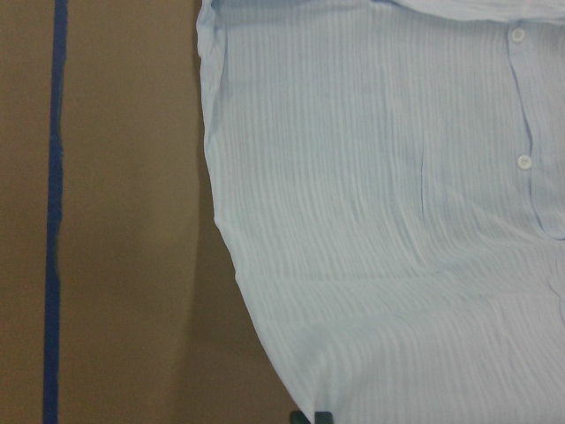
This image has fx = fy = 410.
range pixel column 239, row 45 to pixel column 199, row 303 (inches): 8
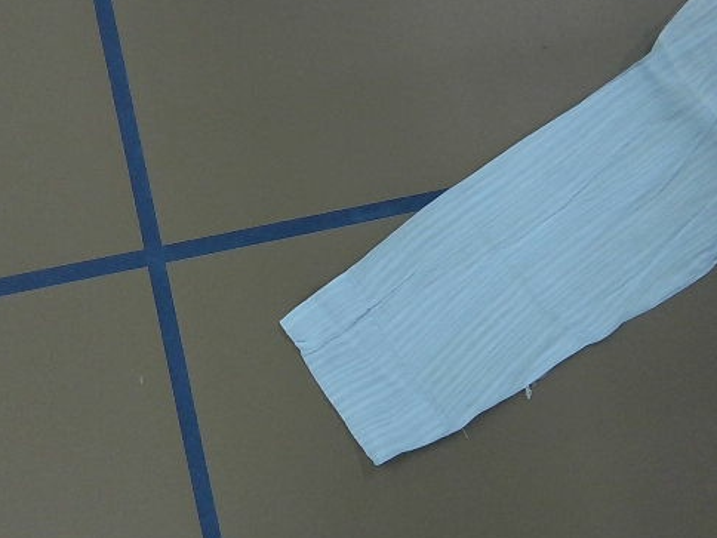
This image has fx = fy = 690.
range pixel column 313, row 261 to pixel column 566, row 317 (inches): 6
